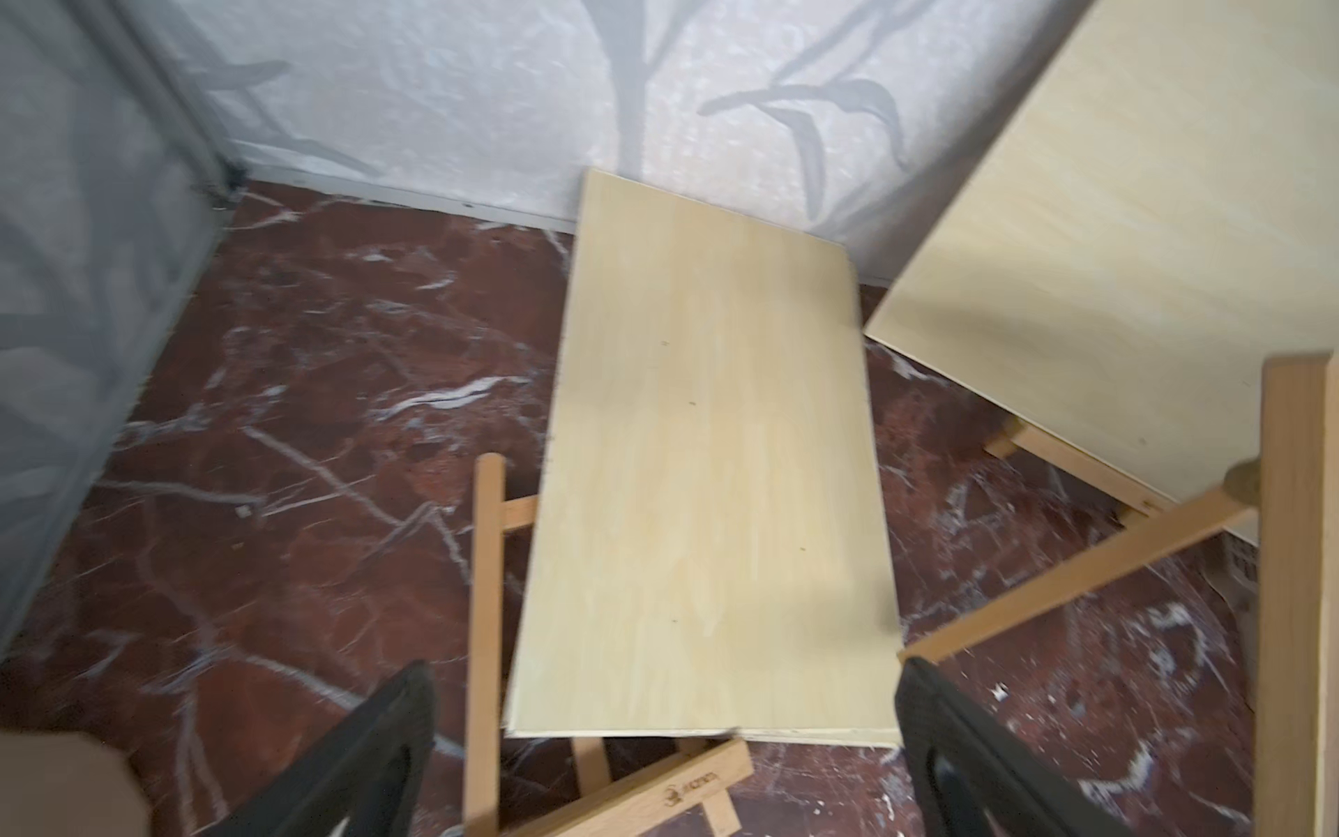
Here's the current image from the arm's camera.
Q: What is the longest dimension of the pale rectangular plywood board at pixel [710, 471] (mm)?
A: About 447 mm.
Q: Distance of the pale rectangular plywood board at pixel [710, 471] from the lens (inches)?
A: That's 14.9 in.
